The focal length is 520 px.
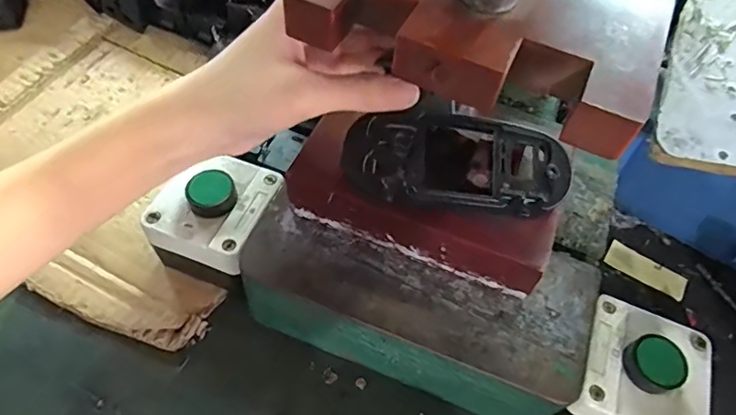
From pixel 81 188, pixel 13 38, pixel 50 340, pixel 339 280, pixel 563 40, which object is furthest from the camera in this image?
pixel 13 38

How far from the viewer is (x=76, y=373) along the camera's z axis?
1.022 ft

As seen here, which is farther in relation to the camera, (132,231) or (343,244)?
(132,231)

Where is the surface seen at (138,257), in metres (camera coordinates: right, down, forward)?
(-0.155, 0.034, 0.351)

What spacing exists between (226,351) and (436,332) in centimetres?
13.7

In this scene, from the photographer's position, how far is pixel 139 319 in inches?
12.80

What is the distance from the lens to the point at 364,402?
0.316m

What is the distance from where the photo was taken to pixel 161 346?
0.320 m

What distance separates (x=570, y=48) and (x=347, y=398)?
0.758 ft

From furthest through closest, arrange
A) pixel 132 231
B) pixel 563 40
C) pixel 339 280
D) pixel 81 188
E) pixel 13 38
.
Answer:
pixel 13 38 > pixel 132 231 > pixel 339 280 > pixel 81 188 > pixel 563 40

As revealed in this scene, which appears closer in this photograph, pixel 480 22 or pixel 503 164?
pixel 480 22

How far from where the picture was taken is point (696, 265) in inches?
15.01

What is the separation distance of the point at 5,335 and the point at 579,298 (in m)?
0.343

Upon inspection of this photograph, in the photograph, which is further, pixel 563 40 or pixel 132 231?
pixel 132 231

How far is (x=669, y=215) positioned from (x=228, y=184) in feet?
1.025

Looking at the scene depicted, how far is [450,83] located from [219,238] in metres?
0.172

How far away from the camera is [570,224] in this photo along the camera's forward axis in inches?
12.50

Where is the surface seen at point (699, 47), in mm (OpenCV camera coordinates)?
(182, -88, 286)

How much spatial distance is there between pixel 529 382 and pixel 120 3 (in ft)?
1.401

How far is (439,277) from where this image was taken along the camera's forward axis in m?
0.292

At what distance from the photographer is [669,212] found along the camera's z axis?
14.94 inches

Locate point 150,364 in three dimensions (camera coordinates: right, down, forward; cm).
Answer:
(-13.3, 9.6, 31.7)

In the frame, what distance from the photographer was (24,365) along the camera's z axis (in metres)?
0.311
